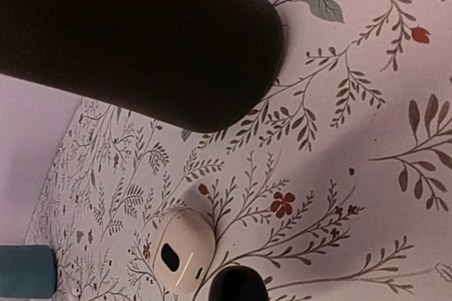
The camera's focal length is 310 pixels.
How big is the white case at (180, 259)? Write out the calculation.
Actual span ≈ 5.2 cm
Edges: (170, 291), (196, 211)
Span in pixels = √((196 − 170)² + (291 − 211)²) = 84 px
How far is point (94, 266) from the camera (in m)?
0.325
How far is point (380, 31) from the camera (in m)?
0.123
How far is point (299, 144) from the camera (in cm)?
15.2
